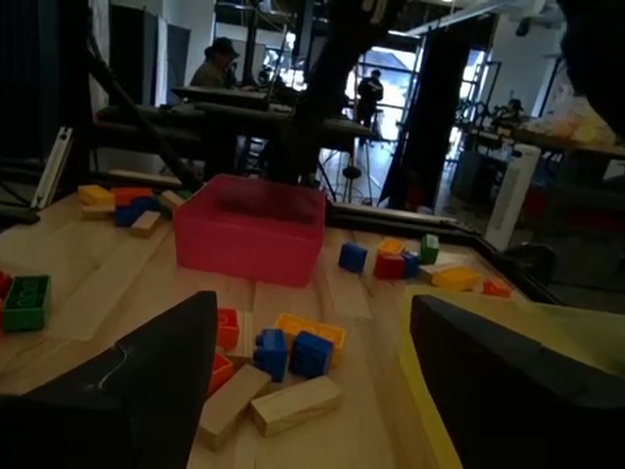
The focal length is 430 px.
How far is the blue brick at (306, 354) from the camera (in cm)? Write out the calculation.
Real span ≈ 3.1 cm
Endpoints: (292, 351), (329, 360)
Span in pixels = √((329 − 292)² + (360 − 351)²) = 38 px
Depth = focal length × real span / span in pixels = 430 × 3.1 / 38 = 35.1 cm
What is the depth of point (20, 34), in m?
3.107
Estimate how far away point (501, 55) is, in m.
4.560
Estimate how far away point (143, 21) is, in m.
4.757
